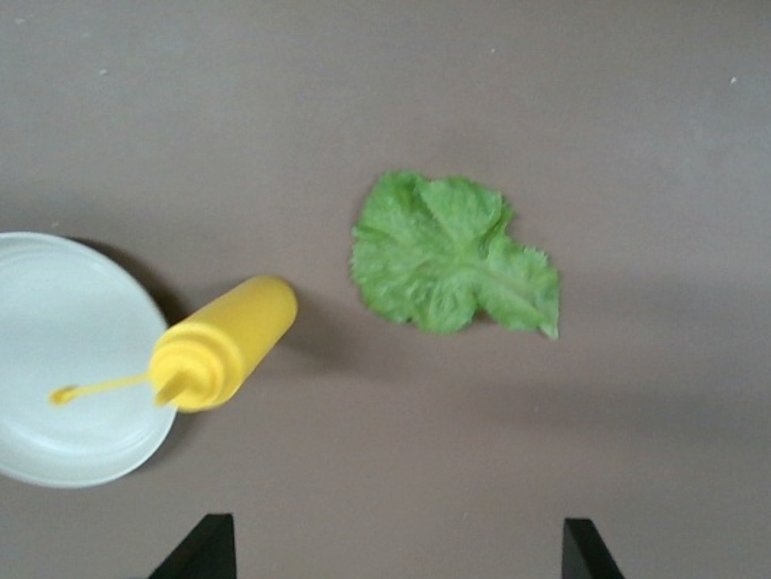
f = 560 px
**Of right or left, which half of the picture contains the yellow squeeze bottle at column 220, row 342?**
Left.

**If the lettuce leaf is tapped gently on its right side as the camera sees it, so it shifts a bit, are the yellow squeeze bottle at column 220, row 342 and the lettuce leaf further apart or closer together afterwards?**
Closer together.

